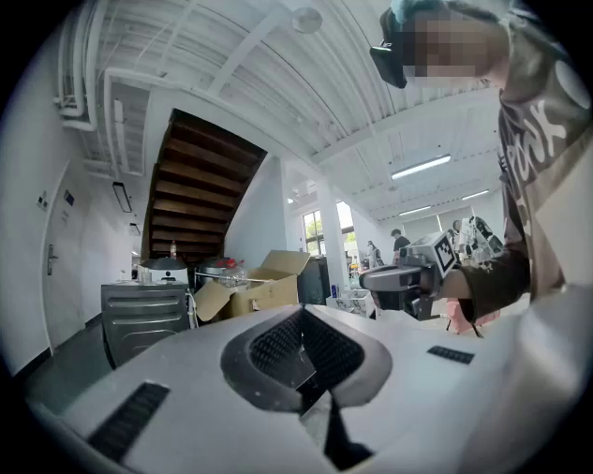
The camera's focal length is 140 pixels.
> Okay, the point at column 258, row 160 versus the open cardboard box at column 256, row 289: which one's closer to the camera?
open cardboard box at column 256, row 289
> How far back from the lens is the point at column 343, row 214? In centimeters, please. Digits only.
457.9
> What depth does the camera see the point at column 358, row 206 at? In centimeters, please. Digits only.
390.8
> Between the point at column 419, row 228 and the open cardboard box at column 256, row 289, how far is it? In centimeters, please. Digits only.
684.8
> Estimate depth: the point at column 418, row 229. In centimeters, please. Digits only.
492.3
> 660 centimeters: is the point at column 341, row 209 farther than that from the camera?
no
